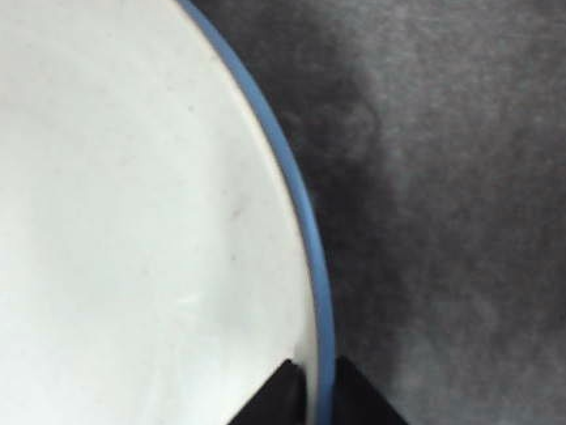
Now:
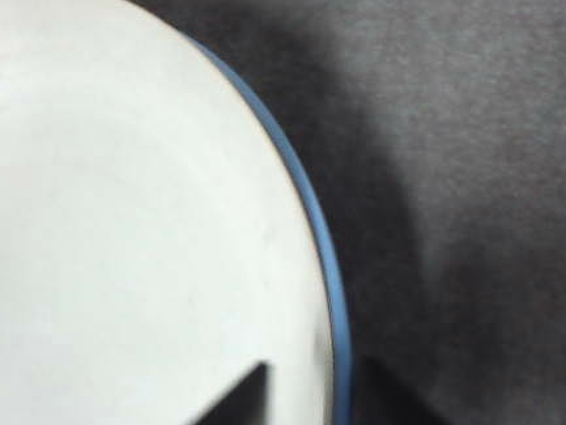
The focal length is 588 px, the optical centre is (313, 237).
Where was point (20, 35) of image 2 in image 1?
out of view
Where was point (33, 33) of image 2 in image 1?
out of view
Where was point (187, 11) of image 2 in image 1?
out of view
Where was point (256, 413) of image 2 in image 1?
on the gripper
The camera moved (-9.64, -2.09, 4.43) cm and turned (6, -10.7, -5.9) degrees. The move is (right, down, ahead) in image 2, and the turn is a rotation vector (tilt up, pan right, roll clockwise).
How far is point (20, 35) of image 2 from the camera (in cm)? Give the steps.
Same point in image 1: out of view, so can't triangulate
Depth by eye ≈ 16.4 cm
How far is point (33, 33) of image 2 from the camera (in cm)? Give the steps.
Same point in image 1: out of view, so can't triangulate
Depth by eye ≈ 16.2 cm
